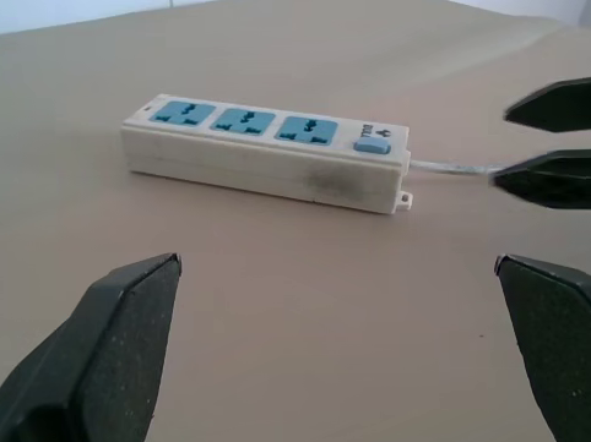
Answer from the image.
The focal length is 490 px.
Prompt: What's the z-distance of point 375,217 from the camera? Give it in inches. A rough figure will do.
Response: About 12 inches.

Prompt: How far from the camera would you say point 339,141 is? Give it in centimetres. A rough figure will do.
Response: About 30 centimetres.

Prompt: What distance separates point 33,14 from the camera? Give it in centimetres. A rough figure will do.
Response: About 59 centimetres.

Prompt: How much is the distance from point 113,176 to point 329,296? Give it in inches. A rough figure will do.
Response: About 7 inches.

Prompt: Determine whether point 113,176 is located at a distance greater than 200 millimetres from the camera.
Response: Yes.

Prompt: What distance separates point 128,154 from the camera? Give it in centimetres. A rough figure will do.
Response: About 32 centimetres.

